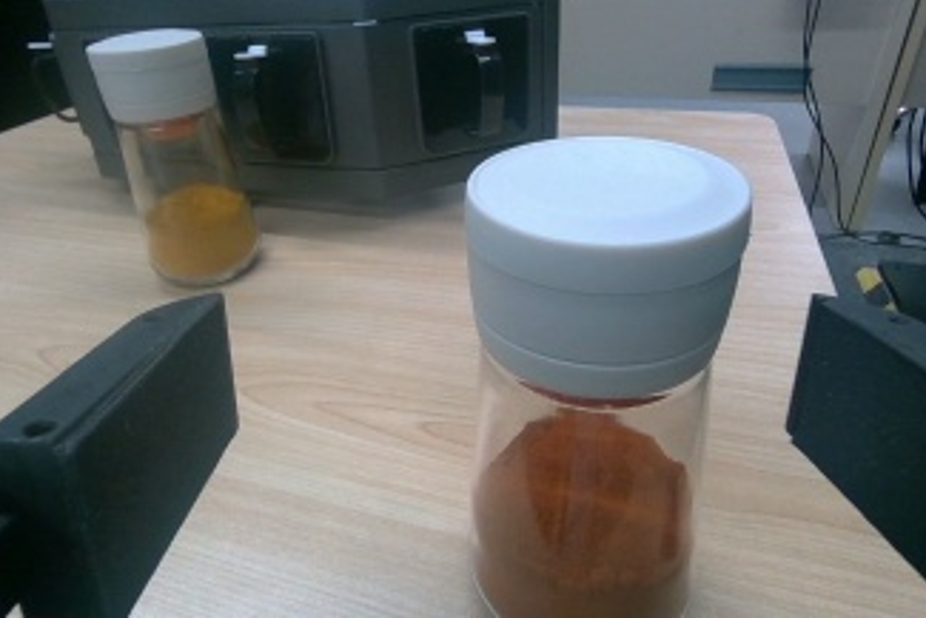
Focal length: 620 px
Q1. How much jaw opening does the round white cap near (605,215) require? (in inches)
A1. about 2.3 inches

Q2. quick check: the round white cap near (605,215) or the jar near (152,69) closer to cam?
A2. the round white cap

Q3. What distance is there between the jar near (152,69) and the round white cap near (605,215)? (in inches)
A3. about 12.6 inches

